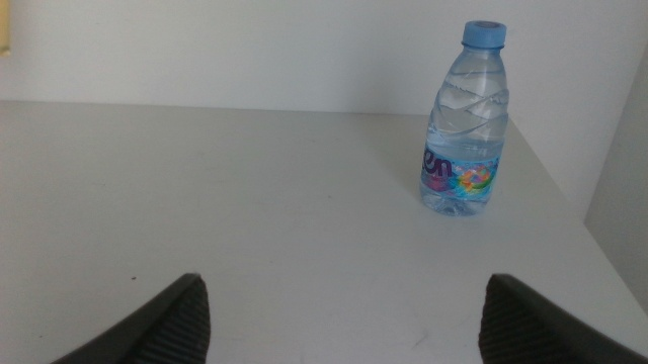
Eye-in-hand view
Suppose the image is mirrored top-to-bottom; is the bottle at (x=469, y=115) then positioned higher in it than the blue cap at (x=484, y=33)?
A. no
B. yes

B

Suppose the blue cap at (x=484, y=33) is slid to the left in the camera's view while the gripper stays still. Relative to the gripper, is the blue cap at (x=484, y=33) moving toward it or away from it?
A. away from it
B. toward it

B

